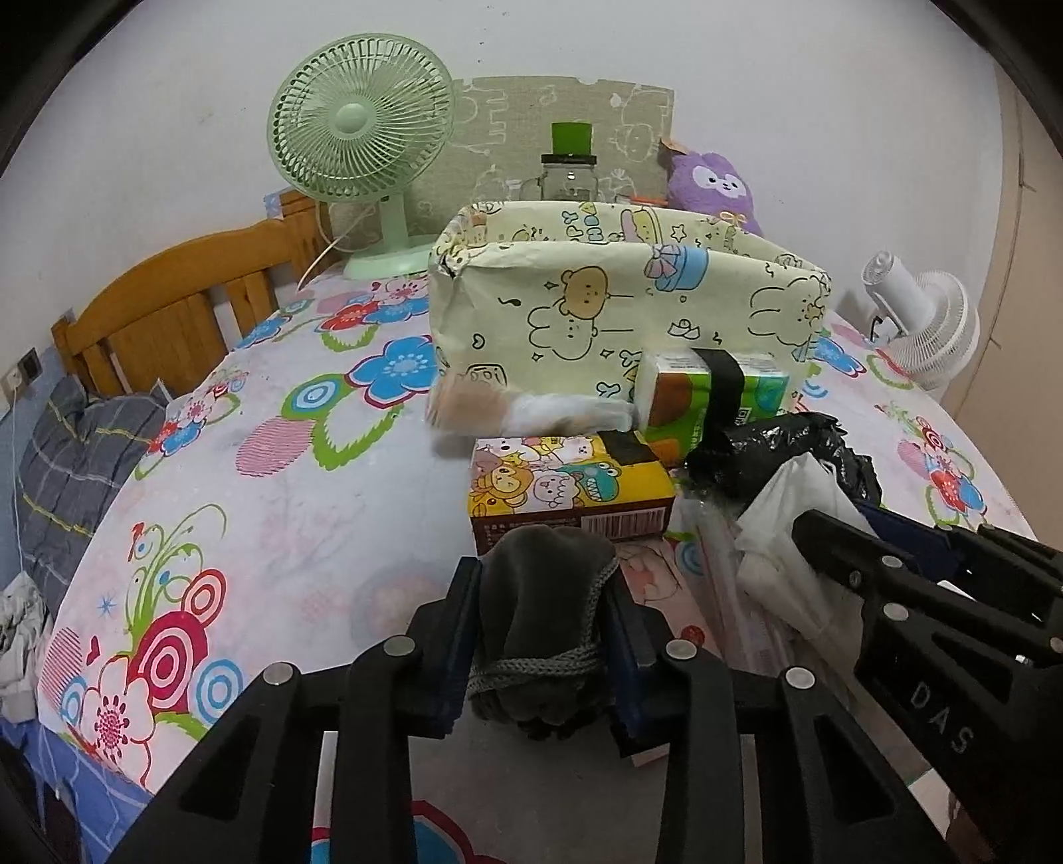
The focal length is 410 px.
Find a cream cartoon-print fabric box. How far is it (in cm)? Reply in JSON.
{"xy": [533, 310], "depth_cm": 15.9}
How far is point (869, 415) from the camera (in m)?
0.232
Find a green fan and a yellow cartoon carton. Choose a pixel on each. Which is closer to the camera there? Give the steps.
Green fan: pixel (352, 139), depth ≈ 29.2 cm
Yellow cartoon carton: pixel (603, 484), depth ≈ 14.4 cm
Comparison: 14.4 < 29.2
Closer: yellow cartoon carton
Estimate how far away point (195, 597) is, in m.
0.133
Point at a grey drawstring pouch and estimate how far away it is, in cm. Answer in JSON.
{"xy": [537, 670], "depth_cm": 8.4}
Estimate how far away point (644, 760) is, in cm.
9.6
